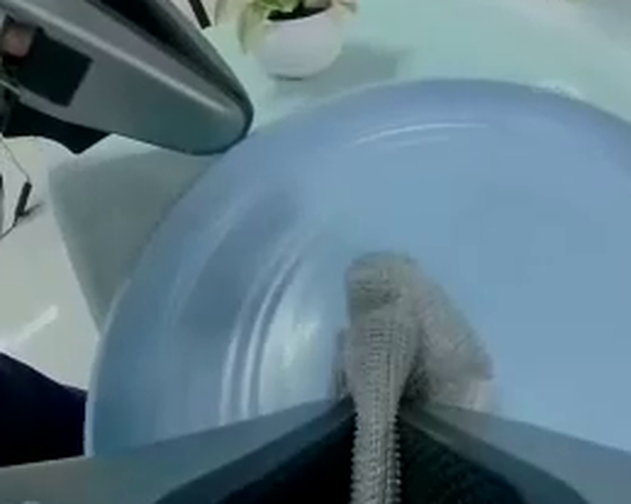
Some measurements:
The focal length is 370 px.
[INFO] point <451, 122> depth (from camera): 159 millimetres
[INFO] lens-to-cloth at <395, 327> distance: 110 millimetres
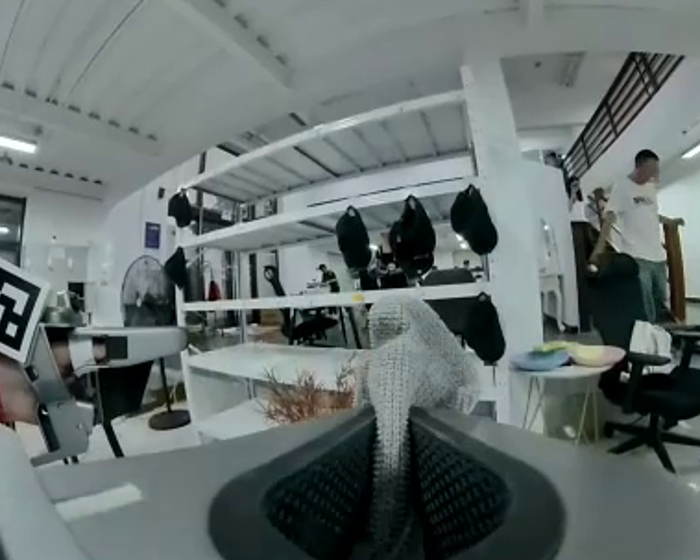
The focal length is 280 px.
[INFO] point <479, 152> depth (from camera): 1001 millimetres
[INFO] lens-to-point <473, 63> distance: 1432 millimetres
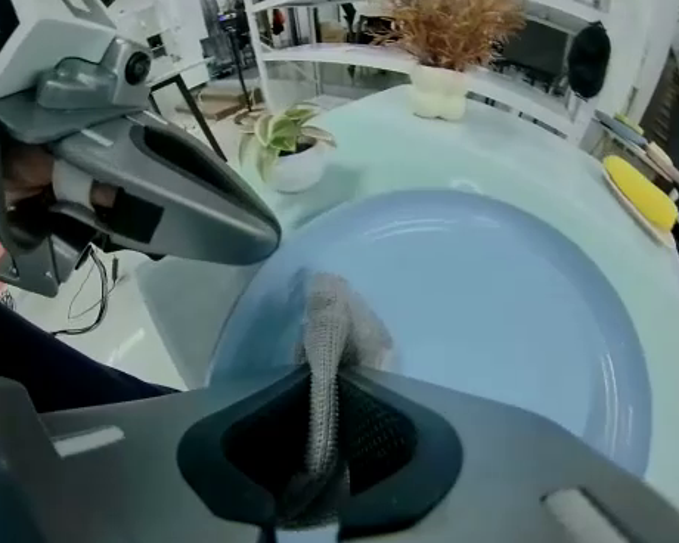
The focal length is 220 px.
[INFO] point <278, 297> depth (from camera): 116 millimetres
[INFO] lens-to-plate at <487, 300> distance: 134 millimetres
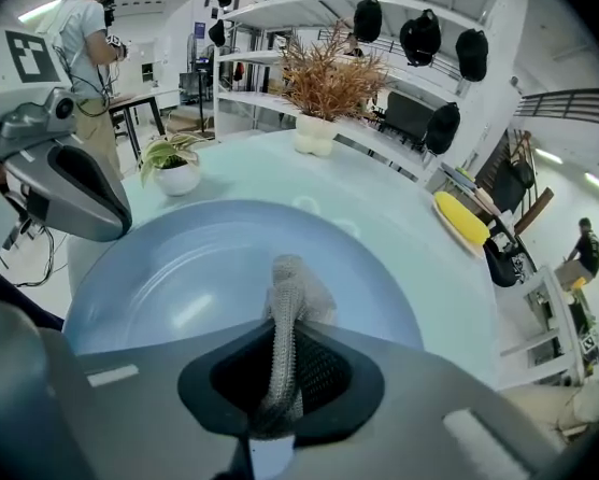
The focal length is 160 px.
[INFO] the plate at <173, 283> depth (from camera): 107 millimetres
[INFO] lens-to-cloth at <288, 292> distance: 109 millimetres
